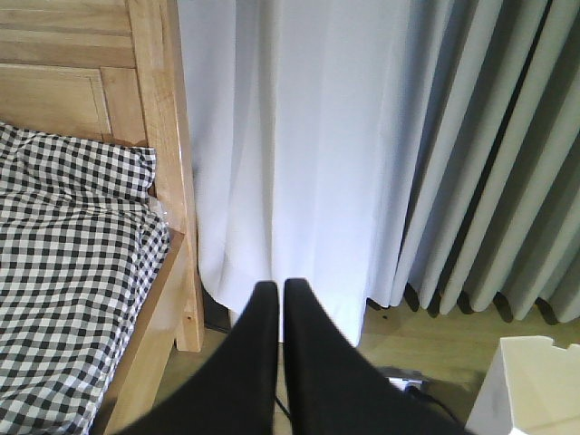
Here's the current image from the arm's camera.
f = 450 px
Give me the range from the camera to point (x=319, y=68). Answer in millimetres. 853 millimetres
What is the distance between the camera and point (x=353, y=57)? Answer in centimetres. 83.7 centimetres
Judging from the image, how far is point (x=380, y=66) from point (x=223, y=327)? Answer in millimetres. 807 millimetres
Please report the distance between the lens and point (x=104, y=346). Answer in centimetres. 59.7 centimetres
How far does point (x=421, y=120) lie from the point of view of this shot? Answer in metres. 0.966 metres
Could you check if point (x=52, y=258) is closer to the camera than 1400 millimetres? Yes
